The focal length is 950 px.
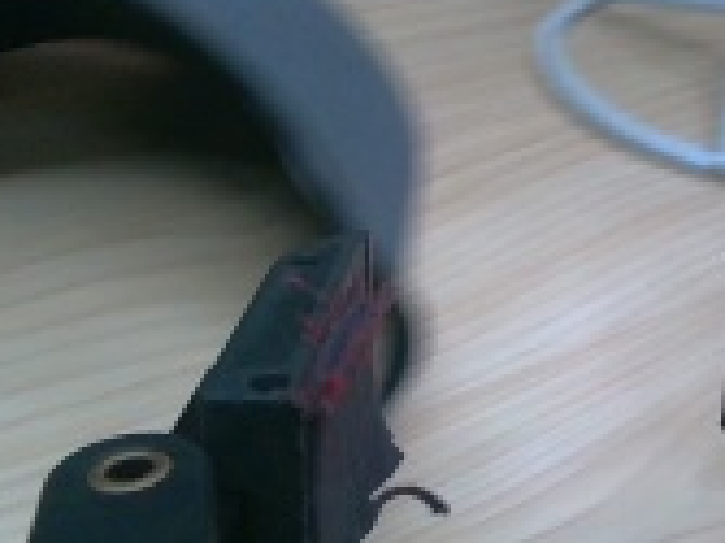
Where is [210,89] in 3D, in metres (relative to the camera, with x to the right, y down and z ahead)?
(-0.046, -0.057, 0.302)

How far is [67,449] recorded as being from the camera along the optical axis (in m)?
0.195

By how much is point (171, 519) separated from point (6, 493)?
13.5 cm

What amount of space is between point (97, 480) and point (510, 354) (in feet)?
0.498

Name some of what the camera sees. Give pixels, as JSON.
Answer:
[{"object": "visor", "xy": [201, 41]}]

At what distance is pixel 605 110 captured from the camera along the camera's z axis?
0.284m

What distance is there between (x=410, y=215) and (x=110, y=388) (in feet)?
0.290

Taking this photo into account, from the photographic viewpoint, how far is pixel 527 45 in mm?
329

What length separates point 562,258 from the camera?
0.788ft

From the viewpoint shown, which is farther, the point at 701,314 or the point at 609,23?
the point at 609,23

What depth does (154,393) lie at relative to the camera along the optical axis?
0.207 m

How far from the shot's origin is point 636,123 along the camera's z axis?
11.29 inches

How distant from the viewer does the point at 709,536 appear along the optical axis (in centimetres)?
17.7

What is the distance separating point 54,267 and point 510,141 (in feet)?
0.434

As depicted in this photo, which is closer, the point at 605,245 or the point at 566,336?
the point at 566,336

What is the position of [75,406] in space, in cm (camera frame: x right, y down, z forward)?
(-5.9, 2.8, 20.5)

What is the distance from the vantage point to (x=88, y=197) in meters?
0.259

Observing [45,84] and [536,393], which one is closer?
[536,393]
